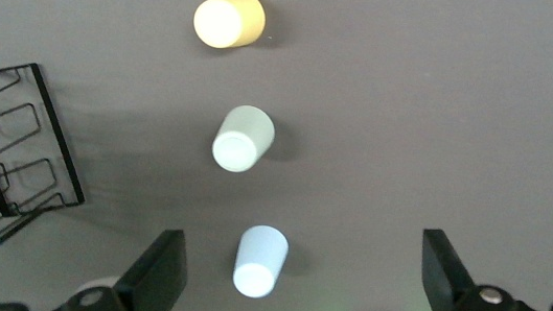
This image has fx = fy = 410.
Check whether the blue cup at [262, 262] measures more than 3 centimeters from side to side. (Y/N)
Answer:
Y
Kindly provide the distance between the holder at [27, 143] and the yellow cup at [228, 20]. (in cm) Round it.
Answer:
40
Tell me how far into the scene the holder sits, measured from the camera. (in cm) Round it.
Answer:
61
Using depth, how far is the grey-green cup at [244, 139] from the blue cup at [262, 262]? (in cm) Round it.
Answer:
18
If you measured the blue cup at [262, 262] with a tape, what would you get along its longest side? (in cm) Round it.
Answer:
11
